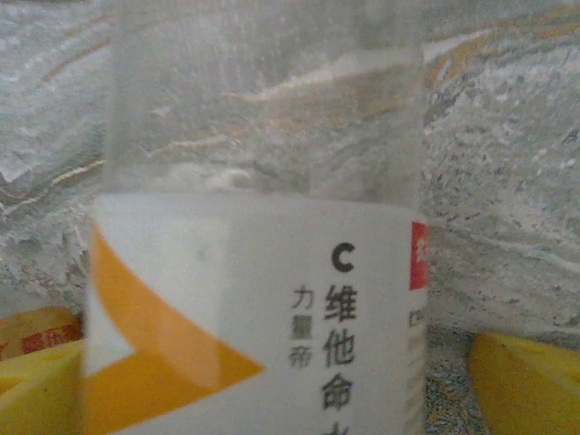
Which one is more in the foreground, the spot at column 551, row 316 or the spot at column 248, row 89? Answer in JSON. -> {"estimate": "spot at column 551, row 316"}
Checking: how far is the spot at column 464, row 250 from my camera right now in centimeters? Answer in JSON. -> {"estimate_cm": 9.5}
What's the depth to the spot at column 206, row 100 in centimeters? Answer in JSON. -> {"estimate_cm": 12.3}
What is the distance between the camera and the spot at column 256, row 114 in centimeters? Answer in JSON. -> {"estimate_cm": 11.6}
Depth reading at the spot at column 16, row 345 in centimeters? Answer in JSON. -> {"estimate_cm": 10.8}
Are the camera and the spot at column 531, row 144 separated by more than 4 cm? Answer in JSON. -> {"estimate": true}
